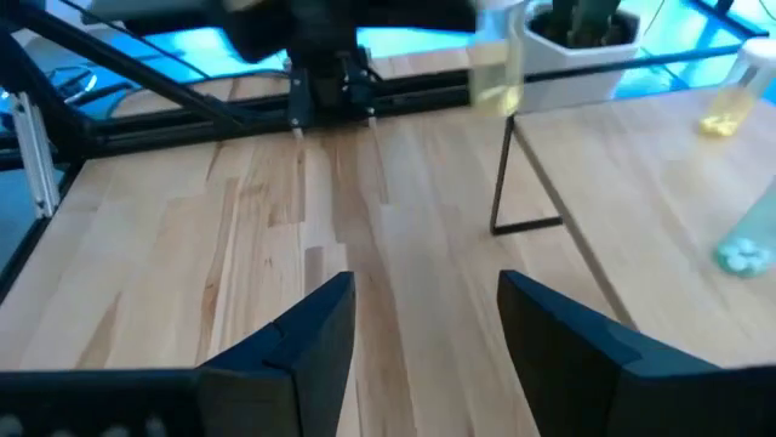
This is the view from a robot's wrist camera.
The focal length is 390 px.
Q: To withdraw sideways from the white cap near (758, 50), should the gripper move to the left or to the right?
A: left
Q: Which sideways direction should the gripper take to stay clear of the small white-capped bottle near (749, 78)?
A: left
